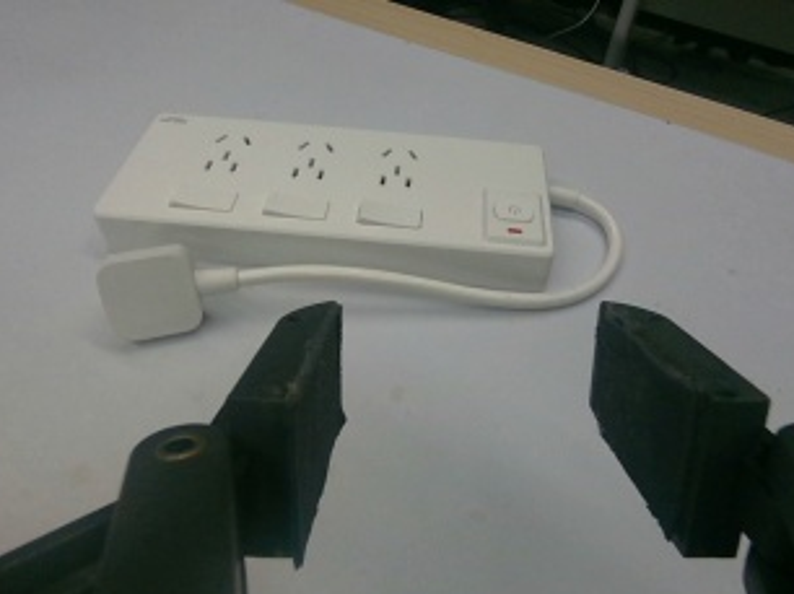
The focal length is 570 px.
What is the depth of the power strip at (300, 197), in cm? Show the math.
True size: about 21.0 cm
Edges: (115, 181), (549, 220)
Size in pixels = sqrt((549 - 115)^2 + (220 - 181)^2) = 436 px
Distance = focal length * true size / size in pixels = 570 * 21.0 / 436 = 27.5 cm
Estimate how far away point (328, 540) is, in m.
0.193
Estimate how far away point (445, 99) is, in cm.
37.9
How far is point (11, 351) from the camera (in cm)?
23.5
